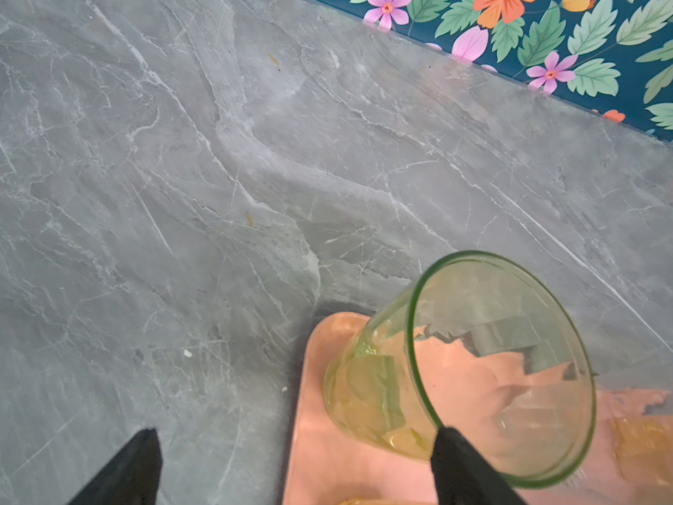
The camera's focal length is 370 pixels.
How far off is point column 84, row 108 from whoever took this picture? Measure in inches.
11 in
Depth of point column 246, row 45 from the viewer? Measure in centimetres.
37 cm
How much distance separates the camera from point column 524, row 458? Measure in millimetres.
152 mm
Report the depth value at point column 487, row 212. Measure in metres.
0.39 m
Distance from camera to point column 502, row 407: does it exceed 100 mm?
yes
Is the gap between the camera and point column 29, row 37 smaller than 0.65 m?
yes
